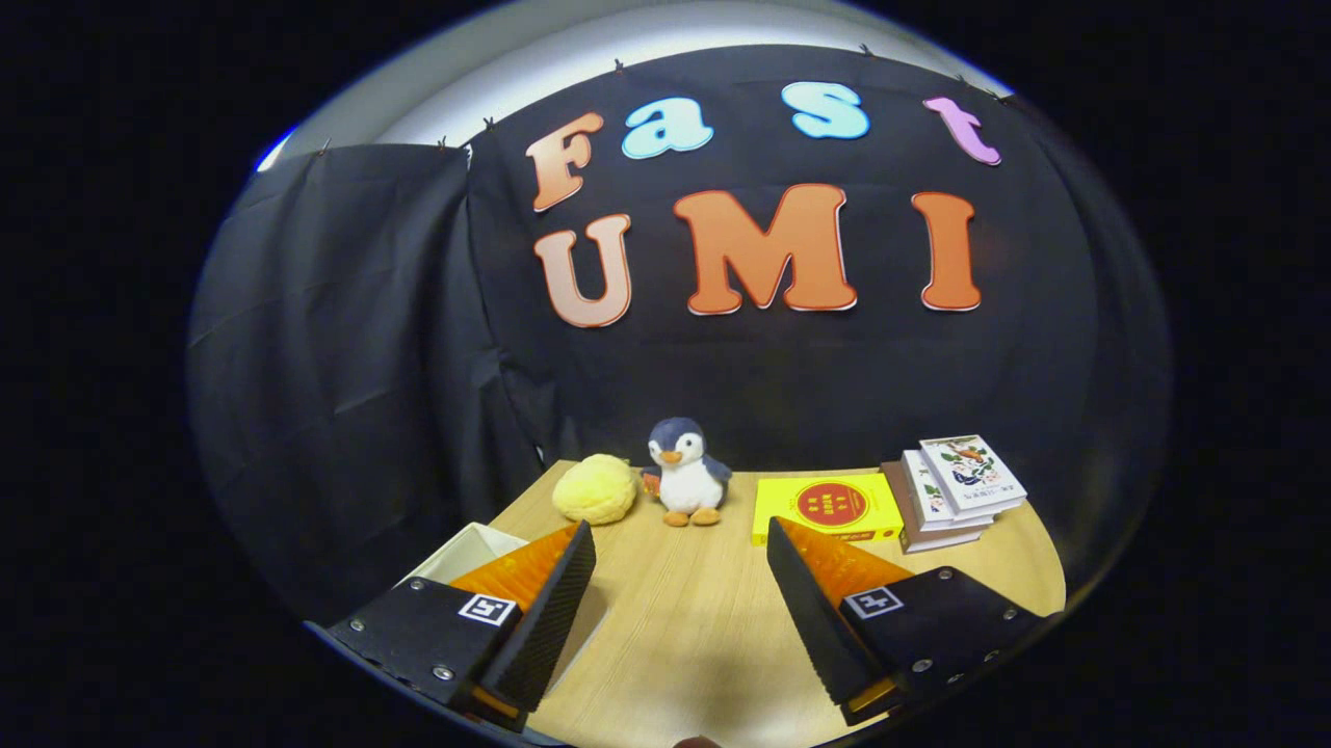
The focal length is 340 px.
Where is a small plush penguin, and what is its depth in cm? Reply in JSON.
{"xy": [686, 471], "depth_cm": 60.2}
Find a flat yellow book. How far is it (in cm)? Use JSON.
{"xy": [828, 507], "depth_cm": 51.7}
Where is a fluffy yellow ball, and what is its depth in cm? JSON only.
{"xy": [594, 487], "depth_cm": 60.1}
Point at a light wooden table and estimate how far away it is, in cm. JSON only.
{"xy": [675, 635], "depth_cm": 34.7}
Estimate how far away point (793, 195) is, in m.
0.560
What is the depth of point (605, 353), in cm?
89.5
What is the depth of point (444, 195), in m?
0.779
